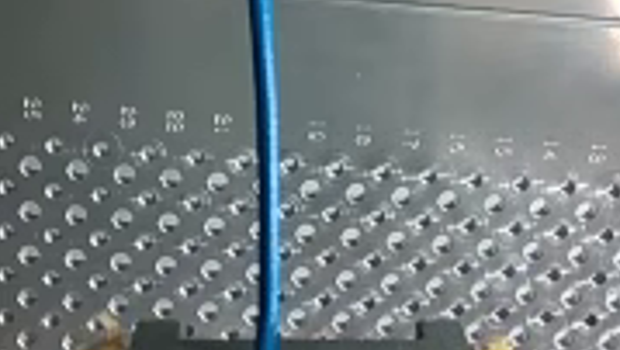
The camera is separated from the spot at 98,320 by 18.1 inches.
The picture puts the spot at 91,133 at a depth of 17.2 inches.
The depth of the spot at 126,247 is 17.8 inches.
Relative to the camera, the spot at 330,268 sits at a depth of 18.0 inches.
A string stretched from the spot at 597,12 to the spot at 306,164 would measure 5.3 inches.
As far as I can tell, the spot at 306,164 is 17.5 inches from the camera.
